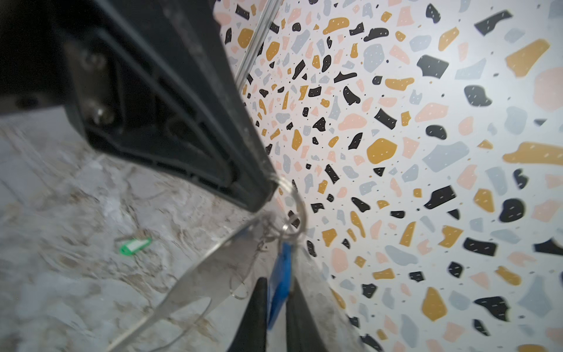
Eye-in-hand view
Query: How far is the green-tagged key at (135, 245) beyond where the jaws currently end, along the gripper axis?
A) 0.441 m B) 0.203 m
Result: B
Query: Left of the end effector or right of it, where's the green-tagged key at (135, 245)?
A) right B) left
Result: B
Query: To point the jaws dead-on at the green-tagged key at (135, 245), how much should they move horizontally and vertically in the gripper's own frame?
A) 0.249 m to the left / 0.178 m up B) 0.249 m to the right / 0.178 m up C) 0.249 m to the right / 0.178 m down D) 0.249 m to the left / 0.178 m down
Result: D
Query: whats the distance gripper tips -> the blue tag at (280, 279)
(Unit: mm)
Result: 11 mm
